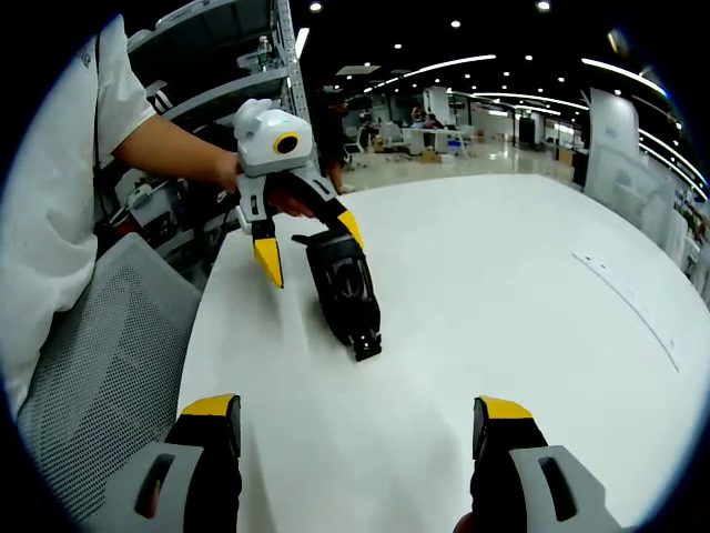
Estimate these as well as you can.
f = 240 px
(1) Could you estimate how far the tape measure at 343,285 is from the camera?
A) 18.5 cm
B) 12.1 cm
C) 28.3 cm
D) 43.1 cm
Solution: A
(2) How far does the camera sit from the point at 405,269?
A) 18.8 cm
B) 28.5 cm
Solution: B
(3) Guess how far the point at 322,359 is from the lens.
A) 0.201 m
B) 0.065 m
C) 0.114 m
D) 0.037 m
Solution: A
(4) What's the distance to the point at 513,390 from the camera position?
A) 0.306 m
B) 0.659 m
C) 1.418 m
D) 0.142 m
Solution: D
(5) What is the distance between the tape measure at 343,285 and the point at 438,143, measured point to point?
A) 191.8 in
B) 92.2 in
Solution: A
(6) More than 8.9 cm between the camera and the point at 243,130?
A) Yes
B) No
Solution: A
